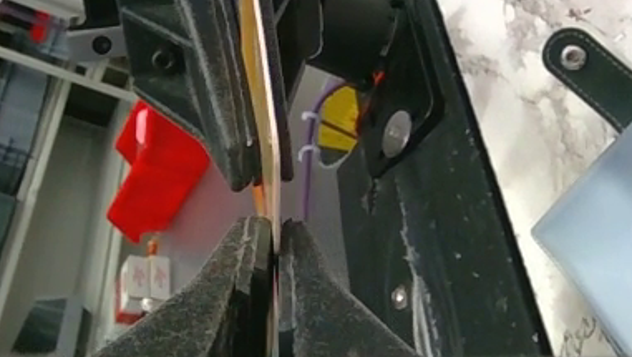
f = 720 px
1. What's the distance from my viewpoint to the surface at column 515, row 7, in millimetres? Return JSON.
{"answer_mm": 373}
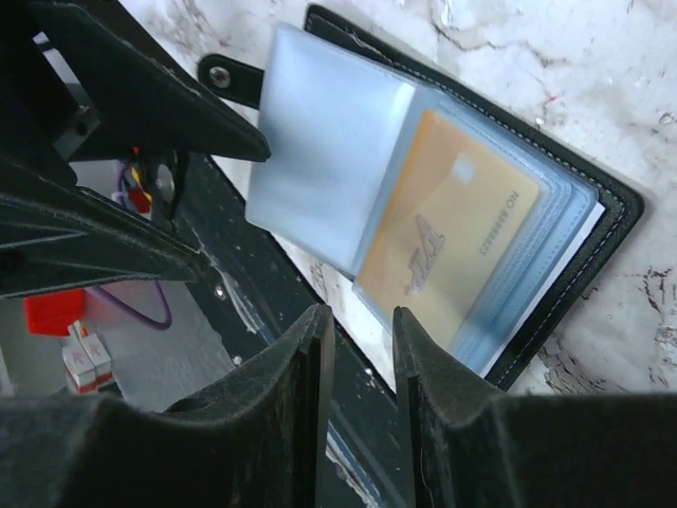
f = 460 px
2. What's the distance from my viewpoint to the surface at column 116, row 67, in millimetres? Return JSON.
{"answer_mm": 175}
